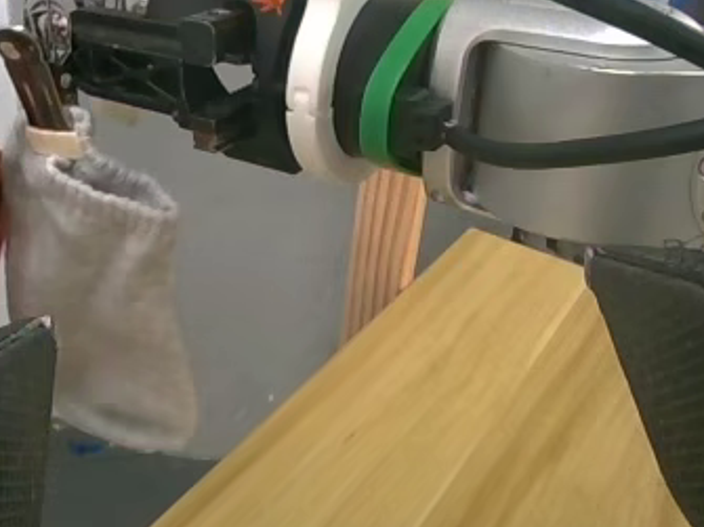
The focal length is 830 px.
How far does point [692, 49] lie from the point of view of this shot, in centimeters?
15.7cm
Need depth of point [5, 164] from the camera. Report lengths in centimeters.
25.8cm
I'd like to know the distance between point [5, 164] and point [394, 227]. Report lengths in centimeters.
30.4cm
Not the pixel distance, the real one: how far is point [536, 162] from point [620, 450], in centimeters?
33.3cm
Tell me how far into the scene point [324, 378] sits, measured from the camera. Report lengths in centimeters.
49.0cm
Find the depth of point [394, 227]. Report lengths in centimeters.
53.0cm
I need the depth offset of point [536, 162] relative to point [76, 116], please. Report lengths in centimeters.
-6.6cm
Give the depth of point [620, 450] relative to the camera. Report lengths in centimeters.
47.2cm
